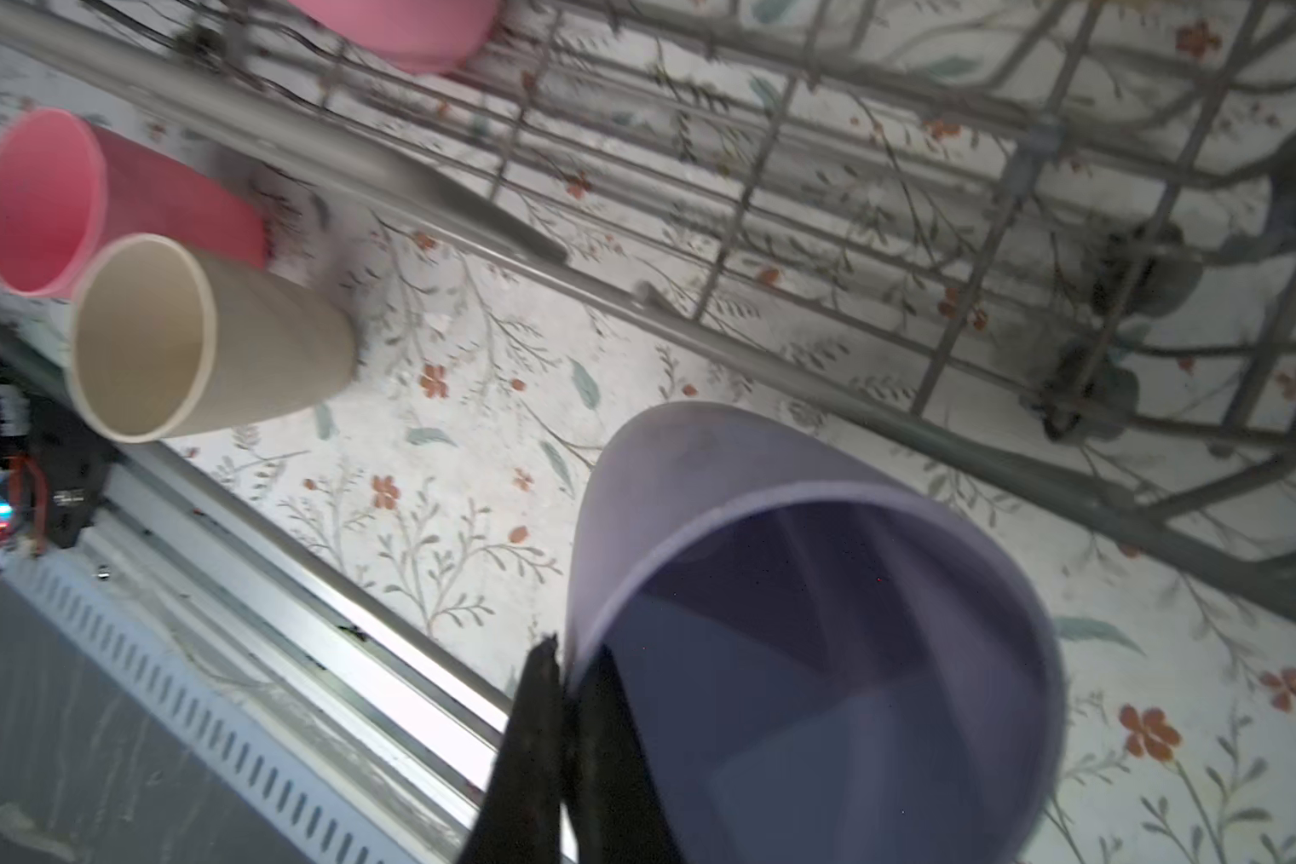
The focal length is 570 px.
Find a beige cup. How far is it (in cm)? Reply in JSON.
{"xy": [179, 343], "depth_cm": 27.4}
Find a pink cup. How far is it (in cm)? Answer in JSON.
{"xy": [77, 187], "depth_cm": 28.5}
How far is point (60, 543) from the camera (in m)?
0.36
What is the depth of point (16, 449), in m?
0.37
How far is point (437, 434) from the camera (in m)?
0.30
